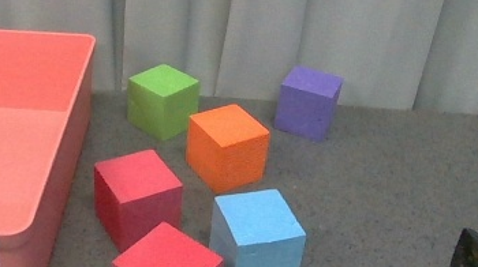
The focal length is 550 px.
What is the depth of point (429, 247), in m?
0.512
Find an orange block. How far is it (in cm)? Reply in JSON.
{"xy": [227, 146], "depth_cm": 52.9}
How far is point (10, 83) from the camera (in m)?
0.652
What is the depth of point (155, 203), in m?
0.469
